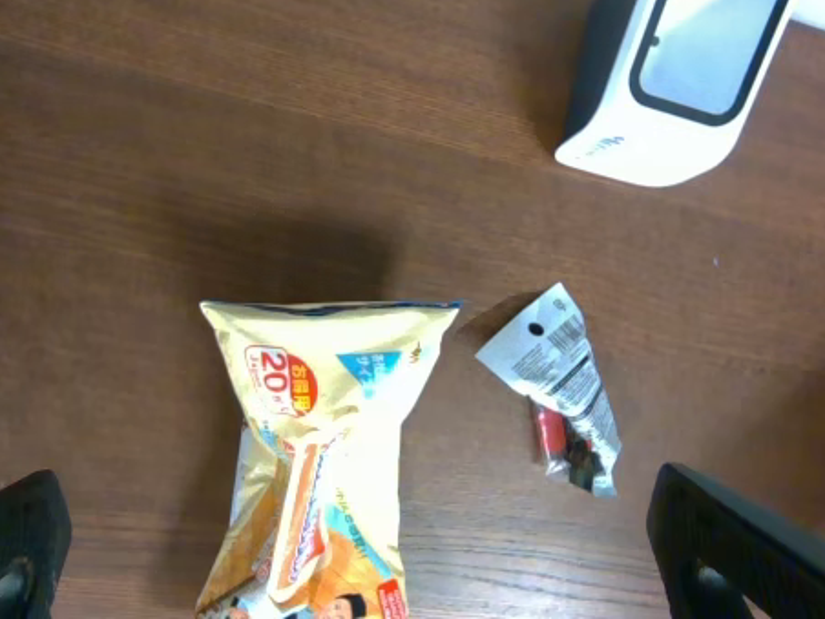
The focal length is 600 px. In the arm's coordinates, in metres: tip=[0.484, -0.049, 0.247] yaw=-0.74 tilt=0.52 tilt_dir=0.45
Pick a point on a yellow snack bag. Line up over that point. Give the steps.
Yellow snack bag: pixel (331, 362)
Going straight down, the gripper lands at: (278, 373)
Gap right in the image ≈ 0.026 m
Gap up in the image ≈ 0.004 m
Image right, in the arm's axes = (cos(yaw), sin(yaw)) = (cos(-0.74), sin(-0.74)) = (0.738, -0.674)
Image up, in the arm's axes = (-sin(yaw), cos(yaw)) = (0.674, 0.738)
Move = gap right × image right + gap up × image up = 0.026 × (0.738, -0.674) + 0.004 × (0.674, 0.738) = (0.022, -0.015) m
Goal = tip + move = (0.484, -0.049) + (0.022, -0.015) = (0.506, -0.064) m
Length of the move = √(0.022² + (-0.015)²) = 0.027 m
Lined up before the move (within 0.02 m)? 0.027 ≥ 0.02, so no
